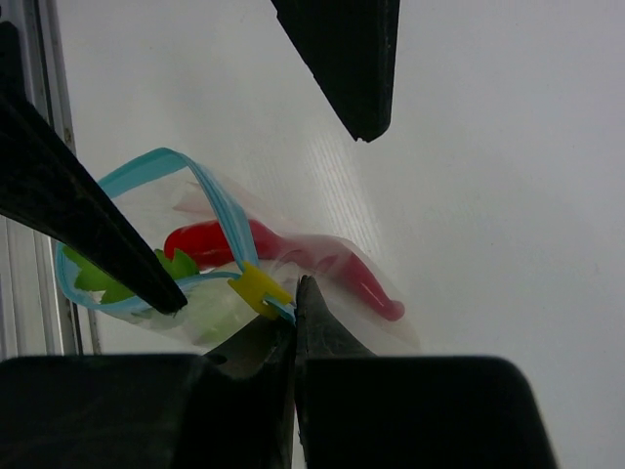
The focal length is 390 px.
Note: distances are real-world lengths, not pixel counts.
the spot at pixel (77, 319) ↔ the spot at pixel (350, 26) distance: 38.8 centimetres
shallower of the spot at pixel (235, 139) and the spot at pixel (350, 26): The spot at pixel (350, 26)
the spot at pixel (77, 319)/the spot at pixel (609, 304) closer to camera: The spot at pixel (609, 304)
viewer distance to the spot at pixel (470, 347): 32.3 centimetres
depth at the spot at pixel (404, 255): 34.9 centimetres
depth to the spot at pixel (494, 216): 34.7 centimetres
